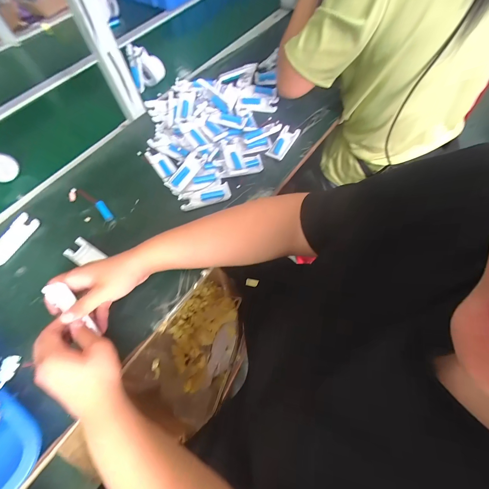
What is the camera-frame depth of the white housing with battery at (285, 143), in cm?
56.4
